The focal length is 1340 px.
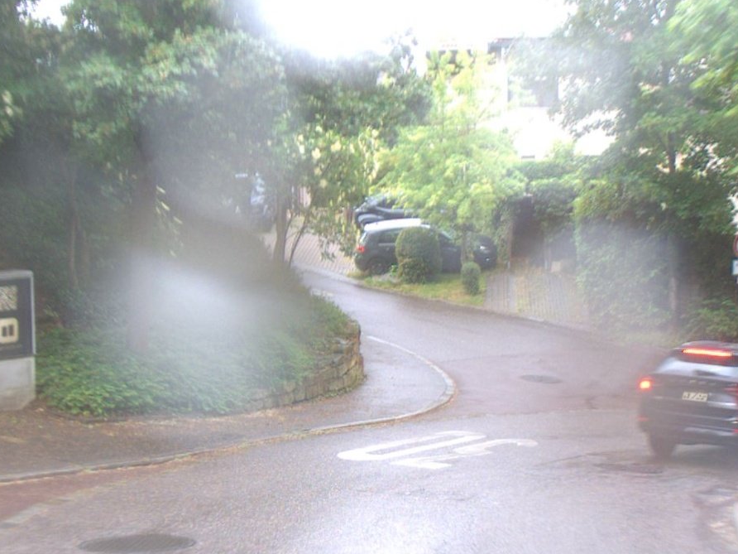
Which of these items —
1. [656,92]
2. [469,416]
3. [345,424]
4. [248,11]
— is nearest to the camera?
[248,11]

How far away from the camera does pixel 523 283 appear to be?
3762cm

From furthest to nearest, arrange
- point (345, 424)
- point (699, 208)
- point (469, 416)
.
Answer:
point (699, 208), point (469, 416), point (345, 424)

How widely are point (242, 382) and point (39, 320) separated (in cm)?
292

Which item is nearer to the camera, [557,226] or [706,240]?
[706,240]

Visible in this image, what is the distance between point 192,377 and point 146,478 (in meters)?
4.91

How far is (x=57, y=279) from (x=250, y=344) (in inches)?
118

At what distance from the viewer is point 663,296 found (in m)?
32.4

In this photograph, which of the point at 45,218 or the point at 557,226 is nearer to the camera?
the point at 45,218

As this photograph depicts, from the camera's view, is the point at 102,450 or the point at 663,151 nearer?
the point at 102,450

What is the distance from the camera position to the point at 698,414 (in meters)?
15.7

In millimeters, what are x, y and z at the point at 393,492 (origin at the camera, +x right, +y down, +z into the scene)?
(225, 1892, 12250)

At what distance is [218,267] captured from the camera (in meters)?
22.8

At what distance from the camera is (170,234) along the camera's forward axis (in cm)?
2049

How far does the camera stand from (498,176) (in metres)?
37.9

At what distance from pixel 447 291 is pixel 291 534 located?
27.4 m

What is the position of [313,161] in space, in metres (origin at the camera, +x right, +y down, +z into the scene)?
(-0.93, -1.85, 22.74)

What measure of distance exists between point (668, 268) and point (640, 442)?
1617cm

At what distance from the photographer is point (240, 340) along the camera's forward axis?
19867 millimetres

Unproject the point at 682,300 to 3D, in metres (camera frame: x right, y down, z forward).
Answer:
(7.63, 0.55, 32.53)

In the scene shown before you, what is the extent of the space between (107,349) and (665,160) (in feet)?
67.8

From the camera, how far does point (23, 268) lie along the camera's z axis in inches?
772

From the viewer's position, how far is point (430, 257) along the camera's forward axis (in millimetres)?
37996
